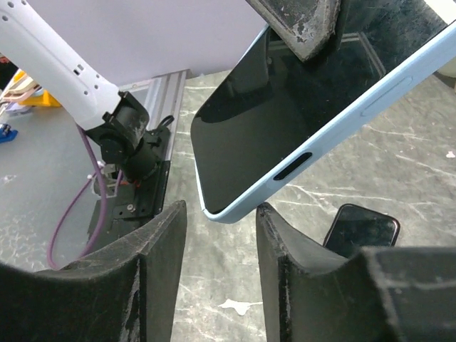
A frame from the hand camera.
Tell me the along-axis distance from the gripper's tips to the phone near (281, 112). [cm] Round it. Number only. 2
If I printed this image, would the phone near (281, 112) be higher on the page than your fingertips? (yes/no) Yes.
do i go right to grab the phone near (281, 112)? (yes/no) Yes.
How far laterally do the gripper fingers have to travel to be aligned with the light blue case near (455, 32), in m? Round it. right 0.07
